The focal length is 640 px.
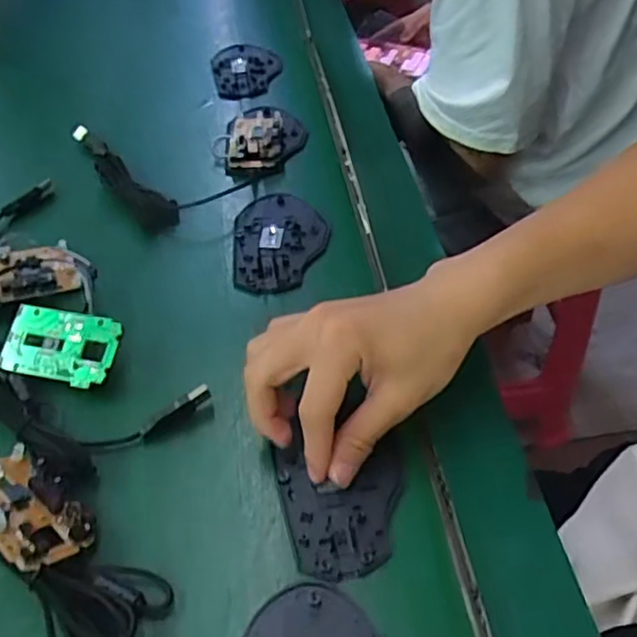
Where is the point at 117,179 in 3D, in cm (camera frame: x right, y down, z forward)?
(-17.2, -11.9, 54.7)

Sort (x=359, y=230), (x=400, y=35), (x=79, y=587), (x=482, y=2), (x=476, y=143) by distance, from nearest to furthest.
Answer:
(x=79, y=587) → (x=359, y=230) → (x=482, y=2) → (x=476, y=143) → (x=400, y=35)

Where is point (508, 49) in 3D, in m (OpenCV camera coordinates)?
(0.176, -0.249, 0.591)

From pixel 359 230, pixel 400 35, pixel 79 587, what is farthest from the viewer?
pixel 400 35

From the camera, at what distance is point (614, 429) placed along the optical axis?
4.212 ft

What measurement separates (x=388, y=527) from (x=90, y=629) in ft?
0.507

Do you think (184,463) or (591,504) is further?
(591,504)

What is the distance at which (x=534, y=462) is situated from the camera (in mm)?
1258

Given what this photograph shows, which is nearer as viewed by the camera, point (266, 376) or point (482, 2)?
point (266, 376)

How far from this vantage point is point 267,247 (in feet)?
1.642

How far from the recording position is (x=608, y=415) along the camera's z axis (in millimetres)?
1277

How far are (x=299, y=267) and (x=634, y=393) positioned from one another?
1.054 meters

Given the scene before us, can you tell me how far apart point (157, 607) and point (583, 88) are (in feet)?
2.068

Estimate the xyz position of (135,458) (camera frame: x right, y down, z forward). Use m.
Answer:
(-0.109, 0.084, 0.382)

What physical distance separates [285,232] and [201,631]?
299 millimetres

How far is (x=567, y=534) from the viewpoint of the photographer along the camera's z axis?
45.5 cm

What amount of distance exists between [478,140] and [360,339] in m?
0.389

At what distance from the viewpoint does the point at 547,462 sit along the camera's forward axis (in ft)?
4.116

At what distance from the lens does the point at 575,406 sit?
125.3 cm

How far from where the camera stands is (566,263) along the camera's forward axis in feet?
1.288

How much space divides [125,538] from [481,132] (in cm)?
49.8

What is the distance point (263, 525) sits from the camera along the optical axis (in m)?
0.347

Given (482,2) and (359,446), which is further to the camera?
(482,2)
